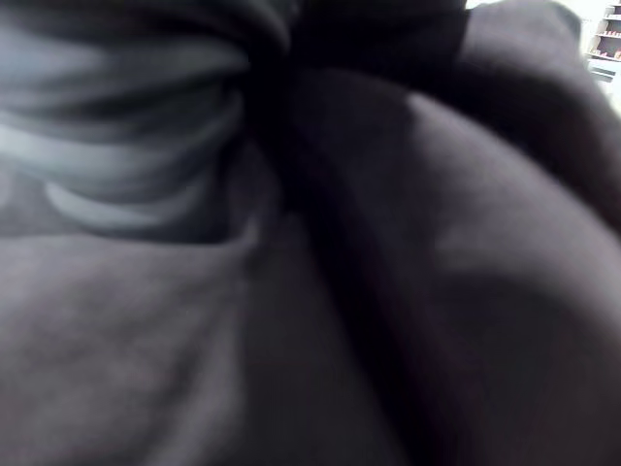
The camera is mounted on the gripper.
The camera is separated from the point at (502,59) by 3.0 inches.
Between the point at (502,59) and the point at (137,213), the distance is 3.9 inches.
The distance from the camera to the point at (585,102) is 3.0 inches.
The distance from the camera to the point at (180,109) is 2.5 inches.
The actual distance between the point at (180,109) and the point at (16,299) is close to 2.1 inches.
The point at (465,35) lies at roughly 2.8 inches from the camera.
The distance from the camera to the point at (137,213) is 2.9 inches.
